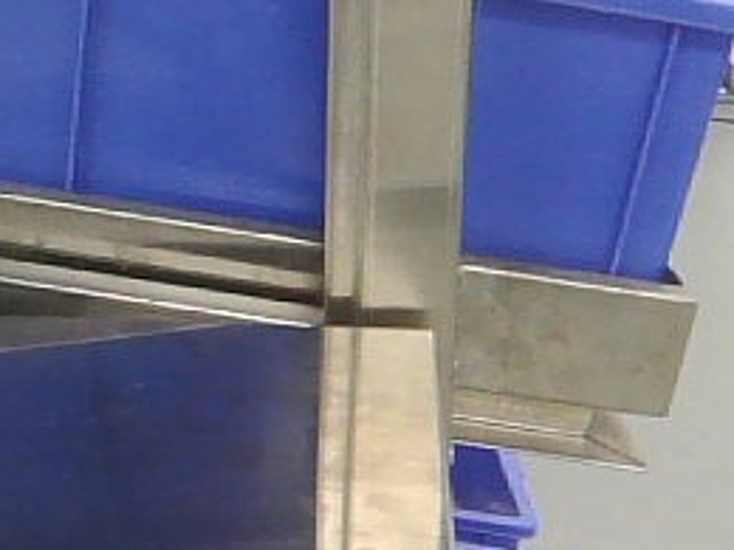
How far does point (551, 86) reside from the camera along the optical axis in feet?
2.25

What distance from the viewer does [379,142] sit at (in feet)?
2.06

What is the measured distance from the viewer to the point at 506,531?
3.901 ft

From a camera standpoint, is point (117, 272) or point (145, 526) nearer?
point (145, 526)

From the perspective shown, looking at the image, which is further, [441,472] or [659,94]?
[659,94]

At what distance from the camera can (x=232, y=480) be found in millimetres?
483

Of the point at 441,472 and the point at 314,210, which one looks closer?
the point at 441,472

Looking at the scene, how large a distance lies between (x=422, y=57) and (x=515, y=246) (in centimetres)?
13.8

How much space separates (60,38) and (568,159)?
0.843ft

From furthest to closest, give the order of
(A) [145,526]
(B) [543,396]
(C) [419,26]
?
1. (B) [543,396]
2. (C) [419,26]
3. (A) [145,526]

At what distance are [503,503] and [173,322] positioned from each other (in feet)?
2.18

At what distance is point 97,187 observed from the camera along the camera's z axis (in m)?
0.71

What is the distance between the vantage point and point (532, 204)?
707 millimetres

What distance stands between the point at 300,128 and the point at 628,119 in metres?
0.16

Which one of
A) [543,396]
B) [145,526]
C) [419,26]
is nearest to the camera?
[145,526]

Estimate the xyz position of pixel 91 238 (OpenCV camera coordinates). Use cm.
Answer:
(-13.5, -1.8, 68.2)

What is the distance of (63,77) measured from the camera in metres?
0.69

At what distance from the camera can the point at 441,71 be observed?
2.016ft

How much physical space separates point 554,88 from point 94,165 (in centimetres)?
23.2

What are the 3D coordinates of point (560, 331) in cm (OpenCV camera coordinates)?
(9.6, 2.8, 69.9)

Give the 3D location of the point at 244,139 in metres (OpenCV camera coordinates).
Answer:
(-0.061, -0.067, 0.695)

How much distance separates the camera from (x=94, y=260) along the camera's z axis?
2.247 feet

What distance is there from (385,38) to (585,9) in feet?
0.37
